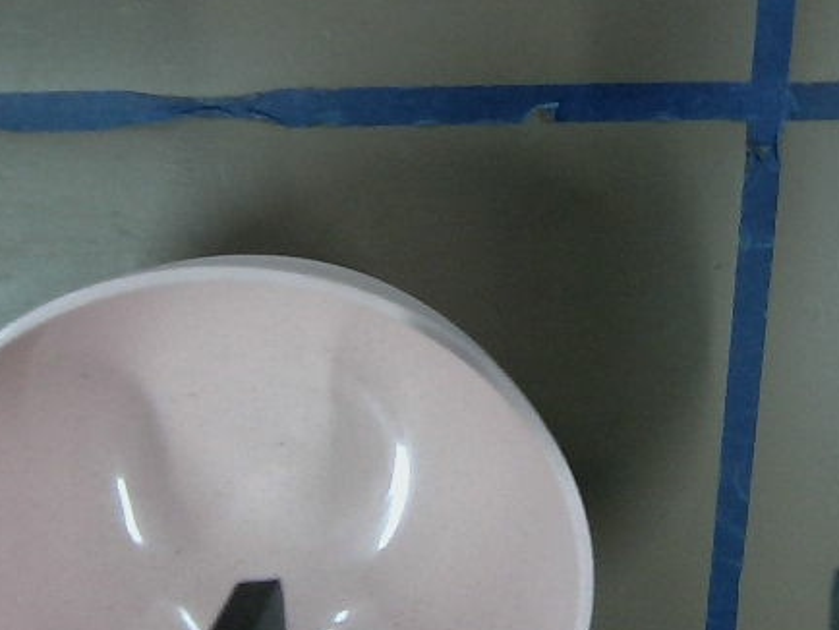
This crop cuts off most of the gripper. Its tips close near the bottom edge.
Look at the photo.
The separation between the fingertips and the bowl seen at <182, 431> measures 13.3 centimeters.
